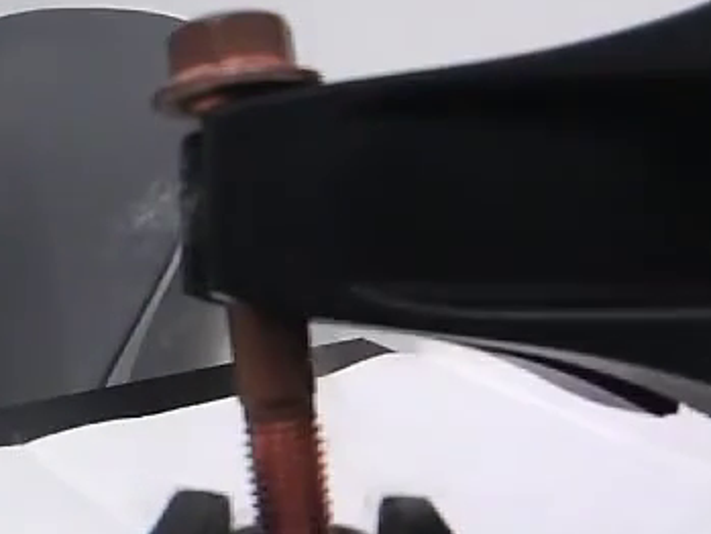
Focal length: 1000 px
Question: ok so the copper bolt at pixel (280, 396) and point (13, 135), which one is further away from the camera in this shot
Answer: point (13, 135)

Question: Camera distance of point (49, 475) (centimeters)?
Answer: about 55.2 centimeters

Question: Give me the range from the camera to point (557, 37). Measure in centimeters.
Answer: about 75.0 centimeters

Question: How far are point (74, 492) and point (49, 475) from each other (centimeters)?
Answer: about 2.3 centimeters

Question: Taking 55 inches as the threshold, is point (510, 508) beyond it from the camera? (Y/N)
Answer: N

